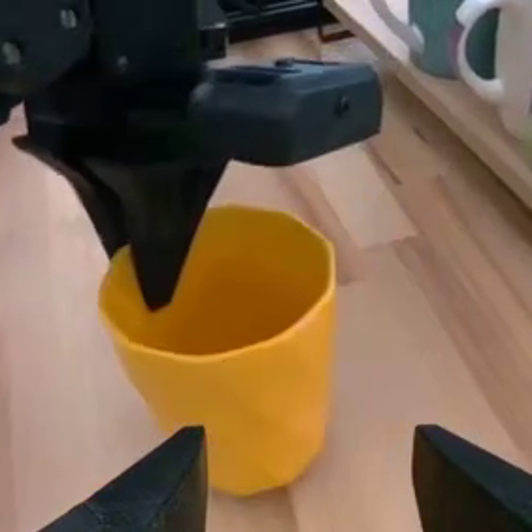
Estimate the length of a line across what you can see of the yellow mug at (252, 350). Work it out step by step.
Physical size: about 7.8 cm
Opposite edges: (115, 344), (330, 354)
Size in the image = sqrt((330 - 115)^2 + (354 - 344)^2) = 215 px
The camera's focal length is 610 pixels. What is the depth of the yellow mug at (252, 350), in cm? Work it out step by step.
Distance from the camera = focal length * physical size / size in the image = 610 * 7.8 / 215 = 22.1 cm
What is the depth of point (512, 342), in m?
0.33
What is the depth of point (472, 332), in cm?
33.6
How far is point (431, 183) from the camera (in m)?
0.42
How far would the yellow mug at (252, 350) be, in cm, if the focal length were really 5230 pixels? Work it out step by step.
Distance from the camera = focal length * physical size / size in the image = 5230 * 7.8 / 215 = 189.7 cm
